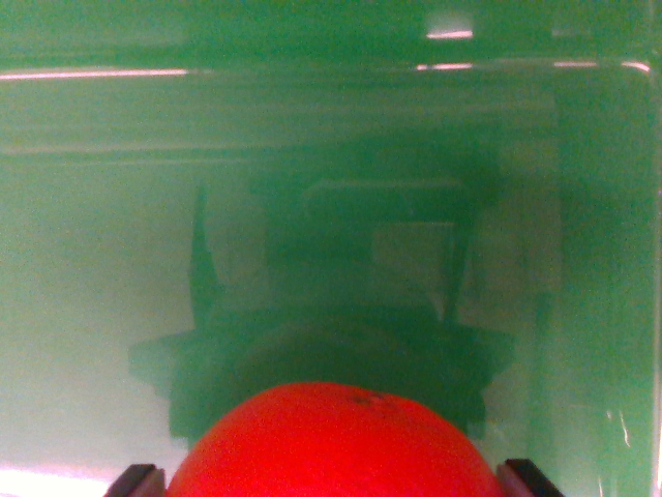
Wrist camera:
**Depth estimate for the spot at pixel (76, 307), please. Measure in cm.**
16.0cm.

**What is the distance between the camera and the spot at pixel (584, 108) in cm?**
15.8cm.

**Judging from the image, how far is the spot at pixel (47, 194) from the spot at pixel (231, 292) in cm?**
5.1cm.

**Guess how far the spot at pixel (231, 292) is from the lens. Measure in cm.**
16.1cm.

**Using depth, how far is the spot at pixel (76, 307) from the spot at pixel (444, 329) in cm?**
9.3cm.

**Range to the spot at pixel (499, 207) in cm?**
16.0cm.

**Less than 10cm between the lens and the spot at pixel (444, 329)? (Y/N)**
N.

**What distance separates the spot at pixel (108, 254) from the camera in cm?**
15.9cm.

